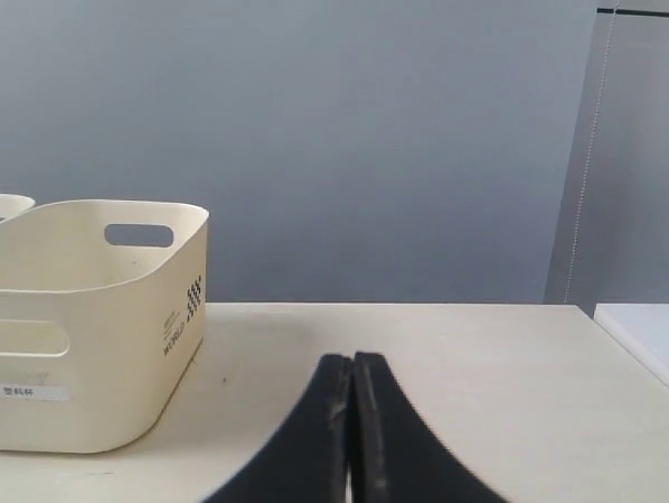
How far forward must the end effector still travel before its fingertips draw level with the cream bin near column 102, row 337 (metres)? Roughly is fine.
0.25 m

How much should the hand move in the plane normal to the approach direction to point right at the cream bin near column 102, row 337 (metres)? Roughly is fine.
left by 0.18 m and down by 0.13 m

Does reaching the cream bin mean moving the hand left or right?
left

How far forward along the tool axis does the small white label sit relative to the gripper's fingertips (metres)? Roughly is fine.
0.25 m

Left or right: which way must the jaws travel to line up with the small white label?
left

